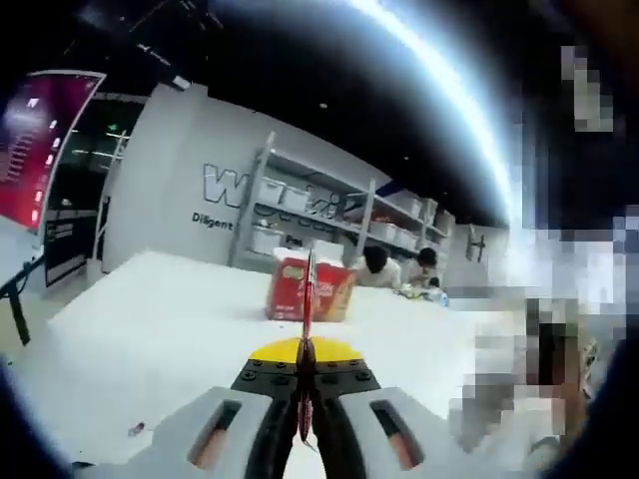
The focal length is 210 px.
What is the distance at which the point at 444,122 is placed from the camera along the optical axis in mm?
1815

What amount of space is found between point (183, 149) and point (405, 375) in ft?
9.154

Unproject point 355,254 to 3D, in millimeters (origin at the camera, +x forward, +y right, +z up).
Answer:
(2700, 575, -186)

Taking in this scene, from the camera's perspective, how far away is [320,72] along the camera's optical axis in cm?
163.7

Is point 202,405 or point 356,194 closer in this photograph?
point 202,405

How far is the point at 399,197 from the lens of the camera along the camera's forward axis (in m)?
3.889

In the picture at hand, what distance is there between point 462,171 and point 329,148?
2.227 metres

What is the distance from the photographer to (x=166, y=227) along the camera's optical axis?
6.777ft

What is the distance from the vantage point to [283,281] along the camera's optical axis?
1.626 feet

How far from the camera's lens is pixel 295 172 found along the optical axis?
8.438 ft

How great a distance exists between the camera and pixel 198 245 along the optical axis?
2297 millimetres

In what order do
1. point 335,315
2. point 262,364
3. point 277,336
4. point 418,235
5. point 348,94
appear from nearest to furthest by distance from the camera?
point 262,364
point 277,336
point 335,315
point 348,94
point 418,235

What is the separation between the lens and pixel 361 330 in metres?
0.558

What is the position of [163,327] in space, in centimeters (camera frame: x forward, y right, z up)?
(29.2, -27.3, -16.0)

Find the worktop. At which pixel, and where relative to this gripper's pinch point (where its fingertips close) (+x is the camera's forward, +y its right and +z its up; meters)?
(150, 329), offset (0.140, -0.282, -0.106)

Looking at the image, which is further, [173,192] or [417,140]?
[417,140]

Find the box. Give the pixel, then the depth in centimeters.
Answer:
(330,293), 56.3 centimeters

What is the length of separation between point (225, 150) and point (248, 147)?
0.307 metres

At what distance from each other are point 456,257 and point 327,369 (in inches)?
217.08
